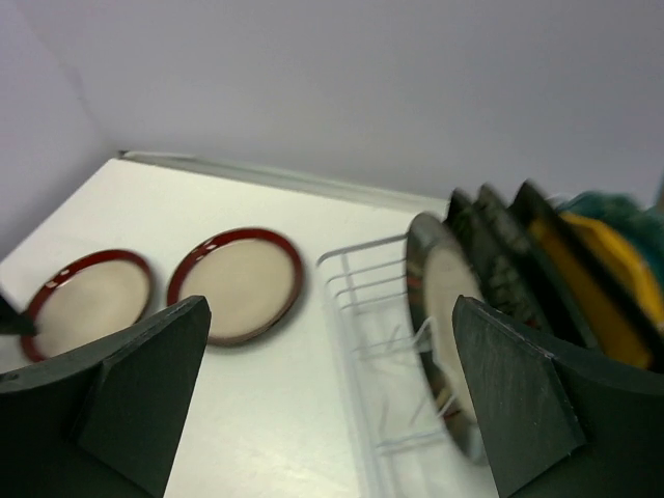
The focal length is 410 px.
* **the spot at pixel <542, 354> to the spot at pixel <426, 227> dist (mm):** 294
* **sensor-to-spot at pixel <85, 131> distance (mm):** 846
* **the spot at pixel <630, 306> z distance from camera (mm):** 270
* **the spot at pixel <563, 74> depth from viewpoint (mm):** 437
* **the spot at pixel <542, 354> camera depth (mm):** 87
* **lens-to-spot at pixel <263, 371> distance (mm):** 504
